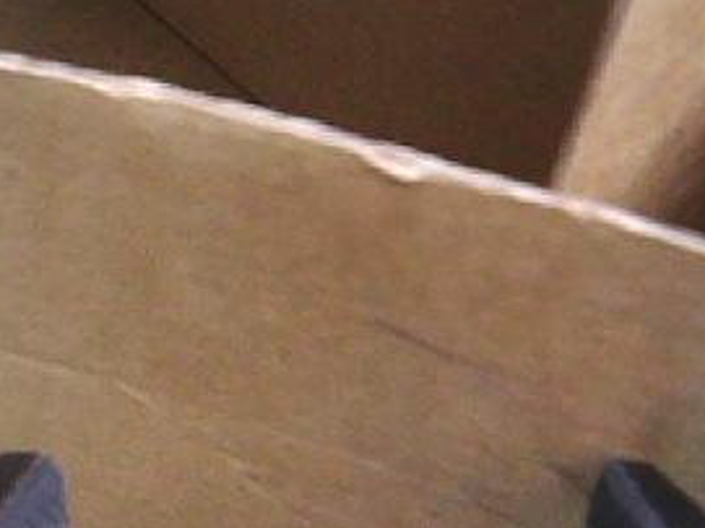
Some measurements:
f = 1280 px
Operator: Camera distance of the point at (287, 193) in mm?
Robot: 124 mm
Operator: How far from the camera would you say the point at (430, 224) is in mm?
Robot: 120 mm
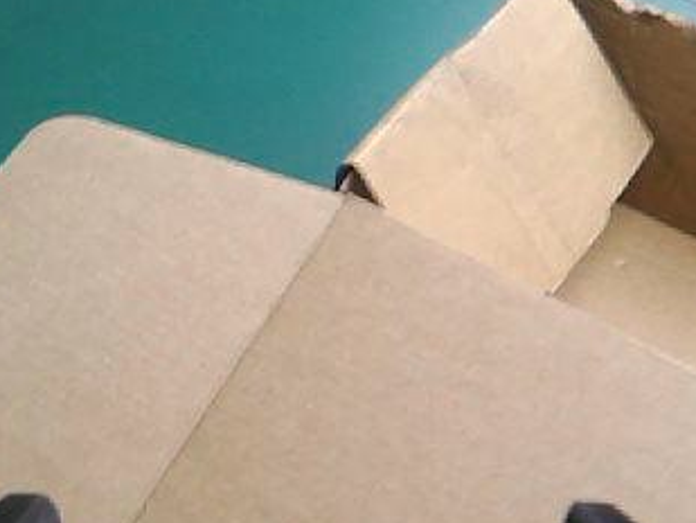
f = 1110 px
Operator: Camera distance of the point at (66, 479) in mm?
Robot: 304 mm
Operator: How far from the camera would you say the point at (302, 95) is in mm?
Robot: 572 mm
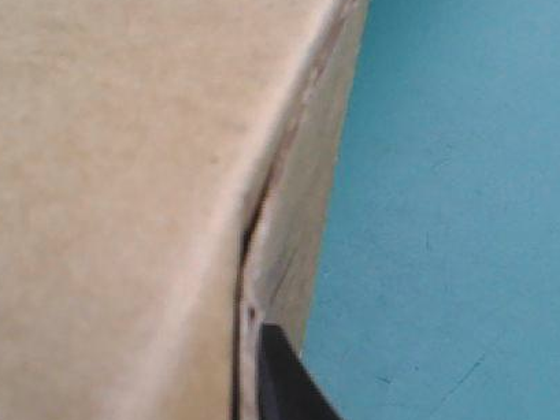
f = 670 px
Operator: Camera distance of the point at (368, 287) in mm?
Robot: 289 mm
Operator: How far from the camera would you say the point at (481, 62) is in mm?
Robot: 354 mm
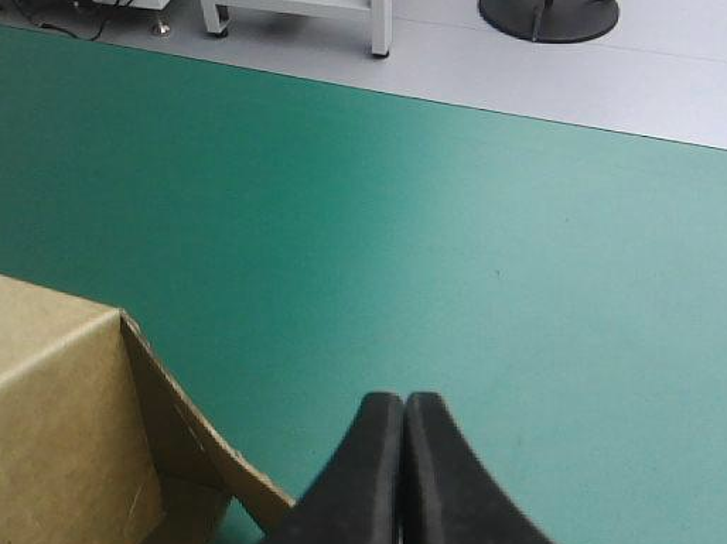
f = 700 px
Operator: Camera distance of the point at (156, 491) in mm?
Robot: 394 mm
Operator: How far from the camera would you say the point at (563, 527) is in mm?
Robot: 408 mm
